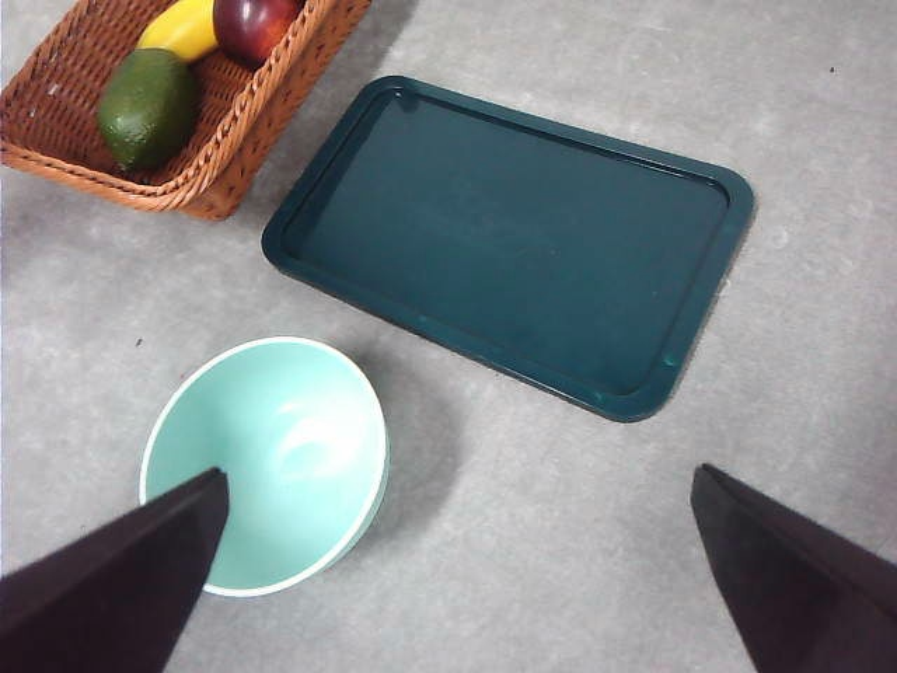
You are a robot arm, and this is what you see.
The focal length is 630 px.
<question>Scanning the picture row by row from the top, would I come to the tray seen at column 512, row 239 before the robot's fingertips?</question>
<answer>yes</answer>
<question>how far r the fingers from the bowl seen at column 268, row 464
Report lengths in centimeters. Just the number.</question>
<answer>24.8</answer>
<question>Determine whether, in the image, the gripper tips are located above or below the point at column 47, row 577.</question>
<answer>above</answer>
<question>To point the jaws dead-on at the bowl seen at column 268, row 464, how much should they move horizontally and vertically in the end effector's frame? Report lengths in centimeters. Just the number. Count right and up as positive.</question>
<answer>-10.4, -11.8</answer>
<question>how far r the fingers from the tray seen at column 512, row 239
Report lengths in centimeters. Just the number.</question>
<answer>26.9</answer>
